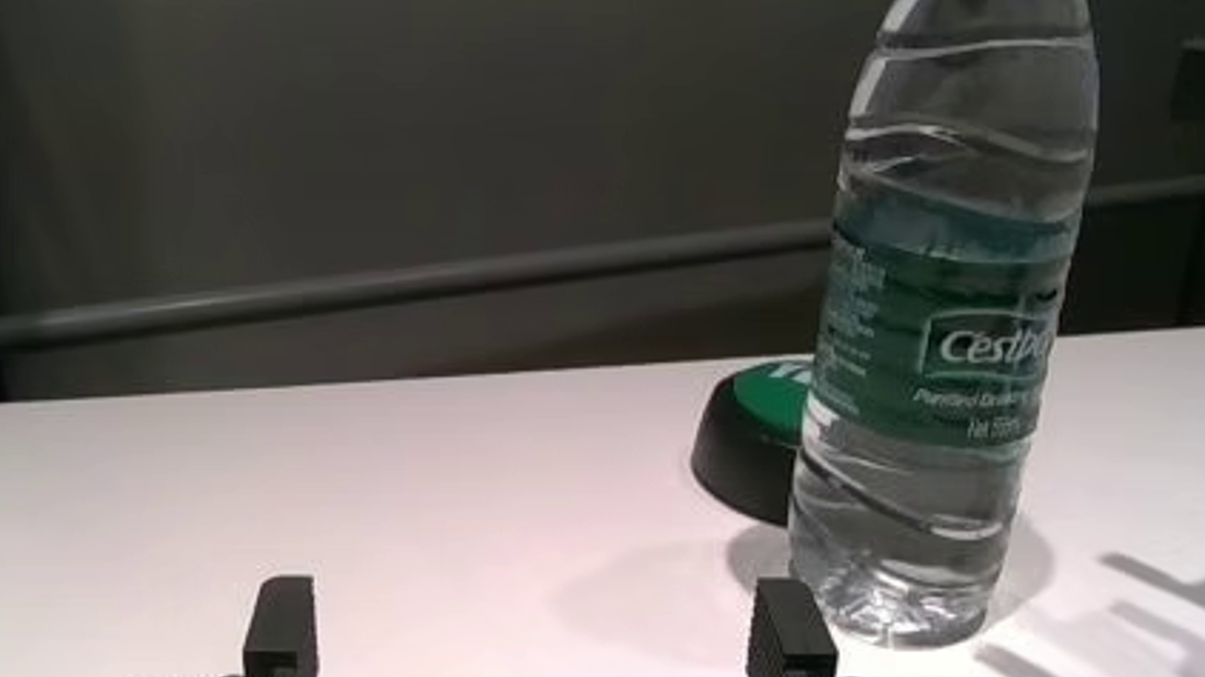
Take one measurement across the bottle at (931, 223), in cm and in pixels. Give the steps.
Real size ≈ 5.7 cm
Opposite edges: (838, 206), (1071, 249)
Size in pixels = sqrt((1071 - 838)^2 + (249 - 206)^2) = 237 px
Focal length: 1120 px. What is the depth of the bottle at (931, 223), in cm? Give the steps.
Depth = focal length * real size / size in pixels = 1120 * 5.7 / 237 = 26.9 cm
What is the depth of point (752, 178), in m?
1.046
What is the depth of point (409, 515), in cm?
38.3
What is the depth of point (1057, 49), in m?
0.266
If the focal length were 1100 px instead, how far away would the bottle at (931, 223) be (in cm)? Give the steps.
Depth = focal length * real size / size in pixels = 1100 * 5.7 / 237 = 26.5 cm
